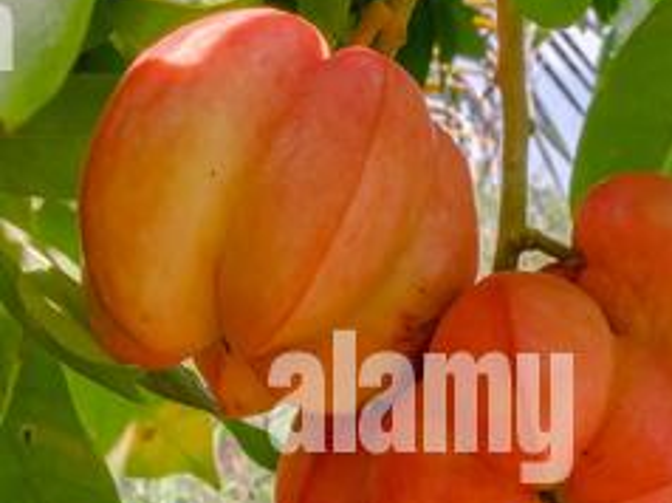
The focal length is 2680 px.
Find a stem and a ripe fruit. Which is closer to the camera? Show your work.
Stem: pixel (509, 80), depth ~ 59.6 cm
Ripe fruit: pixel (269, 204), depth ~ 50.4 cm
Comparison: 50.4 < 59.6
Closer to the camera: ripe fruit
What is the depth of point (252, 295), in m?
0.504
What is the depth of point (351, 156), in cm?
50.7
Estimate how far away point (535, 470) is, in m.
0.543
